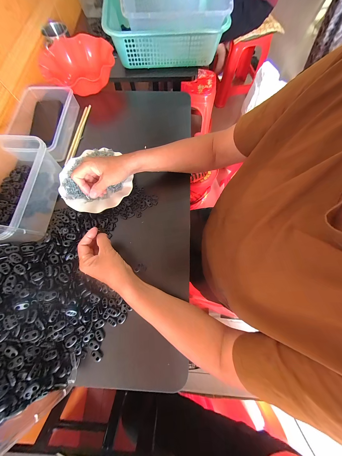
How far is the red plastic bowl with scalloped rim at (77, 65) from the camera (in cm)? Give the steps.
Edge pixels: (39, 64), (114, 64)
Physical size ≈ 25.2 cm
Size in the image = 114 - 39 = 75 px
Focal length ≈ 150 px
Depth = focal length · physical size / size in the image = 150 · 25.2 / 75 = 50.4 cm
